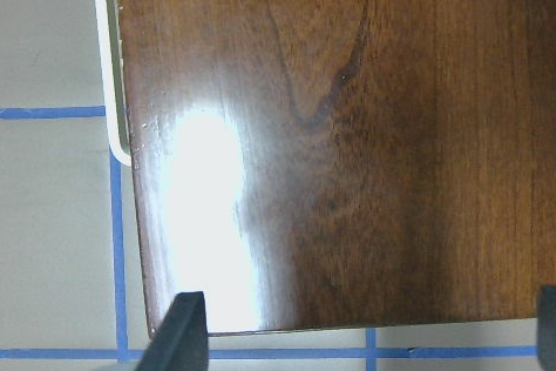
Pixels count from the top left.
Input: Along the direction of approach, how far does the dark wooden box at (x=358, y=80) lie ahead of the tips? I need it in m.
Output: 0.144
Input: In the eye-in-hand camera, how far vertically is the dark wooden box from the gripper's approach line? I need it in m. Use signs: + is down.
Output: -0.055
